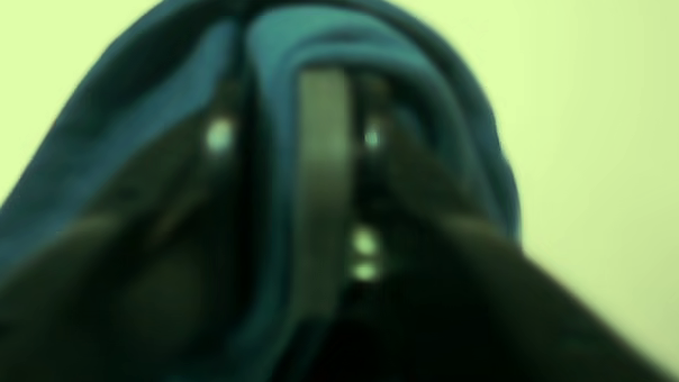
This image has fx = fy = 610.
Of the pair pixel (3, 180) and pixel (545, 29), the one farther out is pixel (545, 29).
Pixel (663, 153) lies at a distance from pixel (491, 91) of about 3.6 in.
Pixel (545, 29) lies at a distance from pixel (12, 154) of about 11.0 in.
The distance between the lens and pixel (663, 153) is 12.8 in.
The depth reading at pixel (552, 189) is 12.1 in.
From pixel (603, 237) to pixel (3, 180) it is 10.9 in.
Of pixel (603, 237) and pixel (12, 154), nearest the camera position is pixel (12, 154).
